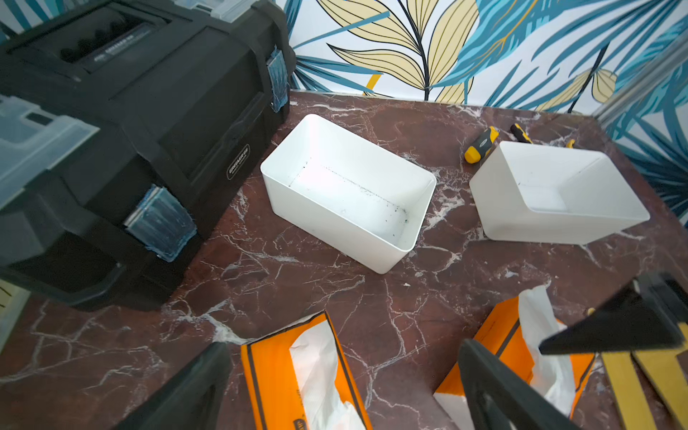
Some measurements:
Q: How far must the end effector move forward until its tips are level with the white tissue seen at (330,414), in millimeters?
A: 48 mm ahead.
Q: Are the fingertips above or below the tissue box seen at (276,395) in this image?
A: In the image, the fingertips are above the tissue box seen at (276,395).
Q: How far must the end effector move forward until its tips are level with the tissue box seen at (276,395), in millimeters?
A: 58 mm ahead.
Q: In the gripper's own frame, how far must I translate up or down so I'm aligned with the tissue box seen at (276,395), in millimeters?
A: Move the gripper 138 mm down.
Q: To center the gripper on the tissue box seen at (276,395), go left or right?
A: That's left.
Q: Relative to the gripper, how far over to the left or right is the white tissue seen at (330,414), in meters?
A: Just about 0.011 m to the left.
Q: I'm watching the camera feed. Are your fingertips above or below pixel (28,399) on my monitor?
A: In the photo, the fingertips are above pixel (28,399).
